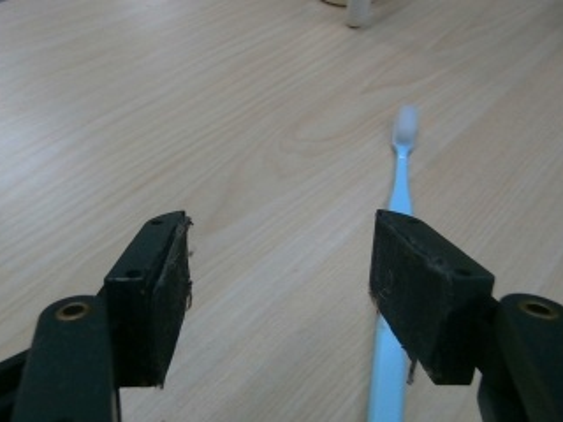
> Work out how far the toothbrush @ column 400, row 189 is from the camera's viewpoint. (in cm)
The depth is 21.9 cm.
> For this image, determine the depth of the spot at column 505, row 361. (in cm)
Estimated at 6.5 cm.
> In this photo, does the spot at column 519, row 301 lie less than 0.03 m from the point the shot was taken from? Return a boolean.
False
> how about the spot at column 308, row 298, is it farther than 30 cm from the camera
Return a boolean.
False
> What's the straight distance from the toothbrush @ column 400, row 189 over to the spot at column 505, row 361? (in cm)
Around 16.2 cm, point to point.
